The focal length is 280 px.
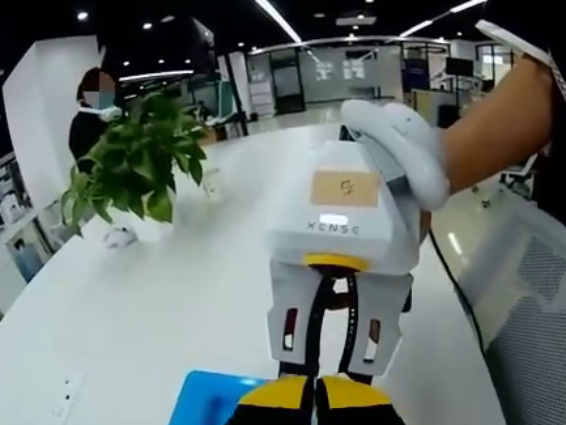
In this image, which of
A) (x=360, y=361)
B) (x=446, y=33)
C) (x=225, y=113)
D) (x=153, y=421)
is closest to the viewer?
(x=360, y=361)

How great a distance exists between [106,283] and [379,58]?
6409 mm

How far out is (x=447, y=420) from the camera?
0.18 meters

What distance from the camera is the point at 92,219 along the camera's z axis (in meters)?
1.00

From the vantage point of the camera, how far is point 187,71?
5122 millimetres

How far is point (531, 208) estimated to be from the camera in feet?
0.75

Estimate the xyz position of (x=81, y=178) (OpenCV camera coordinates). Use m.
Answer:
(-0.475, -0.099, 0.523)

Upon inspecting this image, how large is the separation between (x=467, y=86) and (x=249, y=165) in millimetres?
4714

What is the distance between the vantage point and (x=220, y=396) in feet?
0.82

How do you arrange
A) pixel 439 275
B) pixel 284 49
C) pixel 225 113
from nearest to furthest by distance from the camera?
pixel 439 275
pixel 225 113
pixel 284 49

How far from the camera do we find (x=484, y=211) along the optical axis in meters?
1.79

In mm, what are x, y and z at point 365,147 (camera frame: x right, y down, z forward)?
(35, -29, 115)

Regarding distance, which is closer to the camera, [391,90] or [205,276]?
[205,276]

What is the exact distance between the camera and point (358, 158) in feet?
0.36

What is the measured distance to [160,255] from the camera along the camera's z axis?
0.58 m

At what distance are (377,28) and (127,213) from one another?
633.3cm

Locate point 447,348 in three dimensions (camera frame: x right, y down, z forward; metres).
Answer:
(0.191, 0.154, 0.251)

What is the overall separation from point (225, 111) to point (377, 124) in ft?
5.70

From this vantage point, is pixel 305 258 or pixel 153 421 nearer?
pixel 305 258

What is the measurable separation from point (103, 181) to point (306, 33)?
6.16 meters

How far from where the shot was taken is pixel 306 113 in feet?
19.37

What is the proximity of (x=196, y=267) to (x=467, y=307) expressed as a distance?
473 millimetres
